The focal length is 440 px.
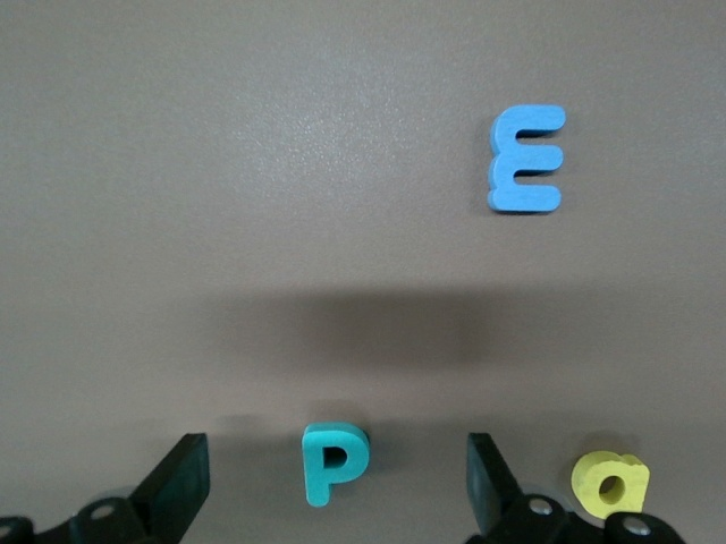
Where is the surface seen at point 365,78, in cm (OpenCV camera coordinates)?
(0.0, -7.1, 15.6)

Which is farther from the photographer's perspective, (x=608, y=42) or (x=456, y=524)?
(x=456, y=524)

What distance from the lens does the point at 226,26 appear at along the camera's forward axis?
0.155m

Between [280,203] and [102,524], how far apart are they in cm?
10.8

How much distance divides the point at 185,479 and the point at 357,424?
2.56 inches

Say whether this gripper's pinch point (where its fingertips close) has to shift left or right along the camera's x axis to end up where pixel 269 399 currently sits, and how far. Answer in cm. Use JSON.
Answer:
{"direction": "left", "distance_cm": 2.7}

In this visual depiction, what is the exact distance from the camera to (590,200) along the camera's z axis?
160 millimetres

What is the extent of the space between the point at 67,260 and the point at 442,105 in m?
0.152

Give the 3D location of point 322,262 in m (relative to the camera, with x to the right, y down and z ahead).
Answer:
(-0.016, -0.005, 0.164)

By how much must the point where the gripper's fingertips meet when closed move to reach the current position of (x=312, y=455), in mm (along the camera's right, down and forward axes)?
(-10, 5, 2)

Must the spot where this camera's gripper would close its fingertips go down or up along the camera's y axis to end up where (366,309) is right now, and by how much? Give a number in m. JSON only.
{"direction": "up", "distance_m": 0.050}

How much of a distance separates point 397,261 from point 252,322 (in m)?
0.060

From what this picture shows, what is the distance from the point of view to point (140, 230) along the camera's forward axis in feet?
0.537

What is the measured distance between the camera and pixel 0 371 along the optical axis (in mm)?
171

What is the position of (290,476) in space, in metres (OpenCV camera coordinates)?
(-0.030, 0.079, 0.174)

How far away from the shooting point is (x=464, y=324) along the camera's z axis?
0.166 metres

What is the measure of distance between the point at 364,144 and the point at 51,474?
0.591ft

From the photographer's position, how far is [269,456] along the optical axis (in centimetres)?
17.3

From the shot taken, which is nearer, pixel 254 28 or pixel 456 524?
pixel 254 28

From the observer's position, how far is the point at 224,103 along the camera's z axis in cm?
15.8

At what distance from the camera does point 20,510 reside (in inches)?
6.99

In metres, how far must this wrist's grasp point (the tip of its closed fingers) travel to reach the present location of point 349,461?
0.009

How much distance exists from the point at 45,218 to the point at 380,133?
129mm

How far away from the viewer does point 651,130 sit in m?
0.157
